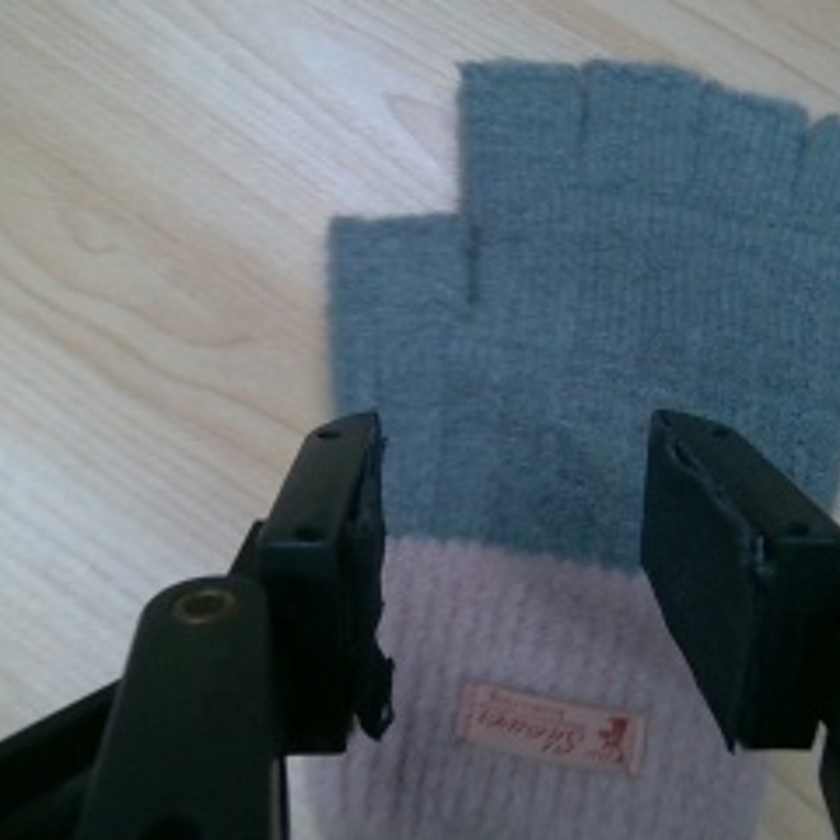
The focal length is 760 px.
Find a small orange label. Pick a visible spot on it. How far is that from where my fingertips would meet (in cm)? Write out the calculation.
Where the fingertips would meet: at (510, 464), depth ≈ 11.2 cm
Small orange label: at (561, 733), depth ≈ 13.8 cm
Ahead = object depth − fingertip depth = 13.8 − 11.2 = 2.6 cm
Right of the fingertips ≈ 1.1 cm
Down from the fingertips ≈ 5.1 cm
Total distance = √(ahead² + right² + down²) = √(2.6² + 1.1² + 5.1²) = 5.8 cm
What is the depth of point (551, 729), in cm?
13.8
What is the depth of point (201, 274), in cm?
16.4
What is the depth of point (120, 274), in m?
0.165
